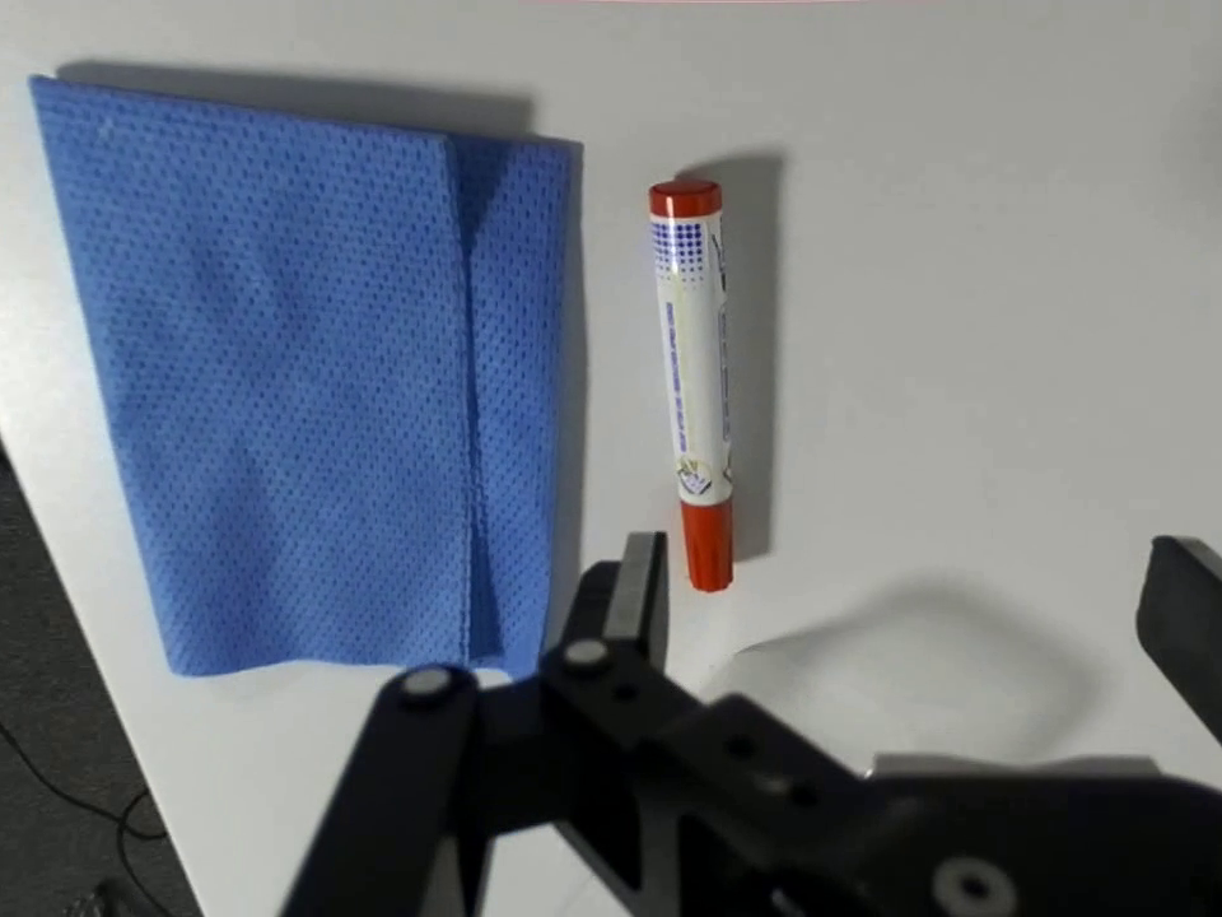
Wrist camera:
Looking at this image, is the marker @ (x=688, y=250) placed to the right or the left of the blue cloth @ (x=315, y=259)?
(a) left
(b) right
(b) right
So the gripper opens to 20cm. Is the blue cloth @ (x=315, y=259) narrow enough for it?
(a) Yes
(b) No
(a) Yes
